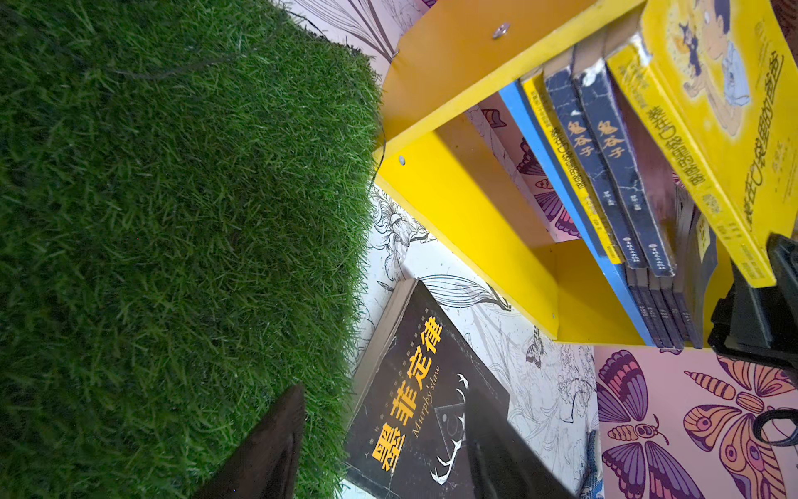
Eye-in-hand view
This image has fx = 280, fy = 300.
Pick the one farther from the gripper's fingertips: the yellow book at [699, 59] or the turf at [189, 125]? Answer: yellow book
left or right: which way does the turf at [189, 125] go to reach the dark book at [425, 369]? Answer: right
Quick one: is the dark book at [425, 369] closer to the lens than the yellow book at [699, 59], or farther? Answer: farther
